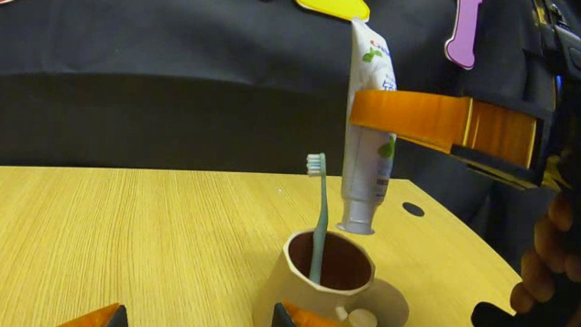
The camera's distance to the point at (x=50, y=69) comes out to 29.7 cm.
The nearer to the camera, of the point at (x=361, y=272) and the point at (x=17, y=95), is the point at (x=361, y=272).
The distance of the point at (x=361, y=272) from the point at (x=114, y=234) is about 27.1 cm.
The camera is separated from the point at (x=53, y=196) by 30.1 cm.
